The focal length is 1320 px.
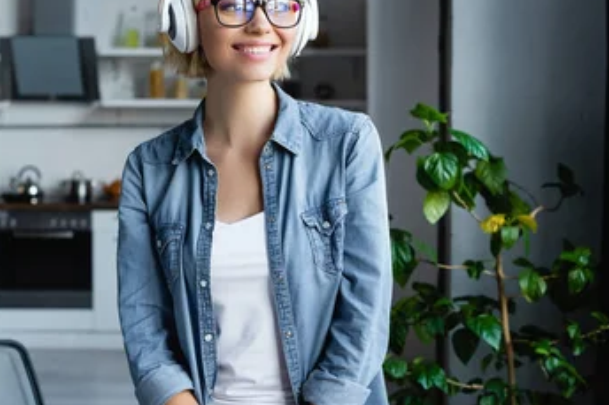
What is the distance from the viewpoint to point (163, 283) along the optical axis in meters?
2.17

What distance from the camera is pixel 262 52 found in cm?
210

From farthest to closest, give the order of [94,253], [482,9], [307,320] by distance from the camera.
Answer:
[94,253] → [482,9] → [307,320]

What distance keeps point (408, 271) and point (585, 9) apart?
917 millimetres

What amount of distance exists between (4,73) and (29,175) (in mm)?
639

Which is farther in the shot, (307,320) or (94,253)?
(94,253)

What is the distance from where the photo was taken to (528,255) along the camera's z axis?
3620 mm

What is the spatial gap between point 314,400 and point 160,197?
43 centimetres

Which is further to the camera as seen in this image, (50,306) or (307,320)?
(50,306)

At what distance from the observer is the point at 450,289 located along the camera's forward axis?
373 centimetres

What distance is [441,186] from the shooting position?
317 cm

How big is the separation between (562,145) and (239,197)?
172cm

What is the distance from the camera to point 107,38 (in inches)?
323

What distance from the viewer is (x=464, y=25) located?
12.1 feet

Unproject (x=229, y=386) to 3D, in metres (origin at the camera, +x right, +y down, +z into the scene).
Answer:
(-0.12, 0.29, 2.10)

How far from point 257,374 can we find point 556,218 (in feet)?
5.76

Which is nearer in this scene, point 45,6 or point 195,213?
point 195,213

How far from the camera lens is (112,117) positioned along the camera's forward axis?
8.18 metres

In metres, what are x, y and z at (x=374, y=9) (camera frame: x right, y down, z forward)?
(0.28, -0.76, 5.24)

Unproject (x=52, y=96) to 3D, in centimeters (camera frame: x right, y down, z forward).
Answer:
(-151, -63, 798)

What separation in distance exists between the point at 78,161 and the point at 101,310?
110cm

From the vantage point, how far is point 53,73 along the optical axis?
7.93 metres

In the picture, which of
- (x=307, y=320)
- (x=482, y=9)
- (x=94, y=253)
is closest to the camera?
(x=307, y=320)
